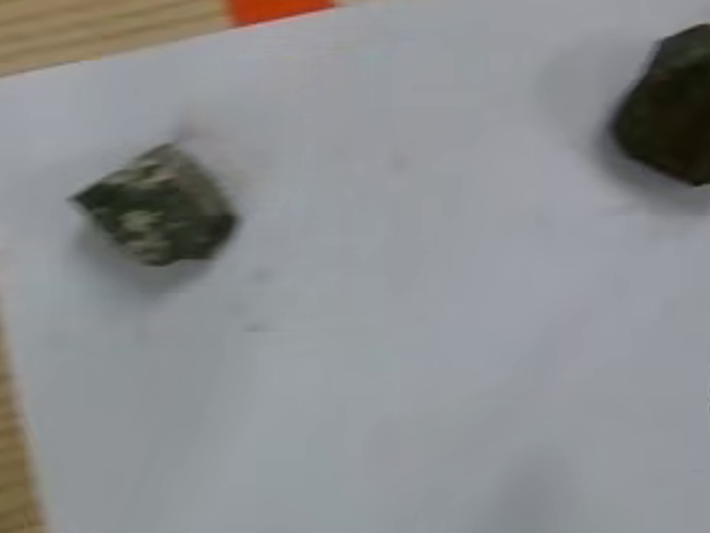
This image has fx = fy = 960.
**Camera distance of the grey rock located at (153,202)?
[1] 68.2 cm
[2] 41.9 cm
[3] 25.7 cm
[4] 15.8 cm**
[4]

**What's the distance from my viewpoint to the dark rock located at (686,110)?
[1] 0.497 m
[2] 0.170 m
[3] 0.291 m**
[2]

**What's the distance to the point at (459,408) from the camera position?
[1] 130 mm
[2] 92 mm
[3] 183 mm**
[3]

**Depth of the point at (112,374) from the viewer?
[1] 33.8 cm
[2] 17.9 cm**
[2]

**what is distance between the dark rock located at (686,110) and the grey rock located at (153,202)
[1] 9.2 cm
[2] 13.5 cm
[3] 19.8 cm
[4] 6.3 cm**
[1]

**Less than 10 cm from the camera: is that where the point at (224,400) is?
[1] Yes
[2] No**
[2]

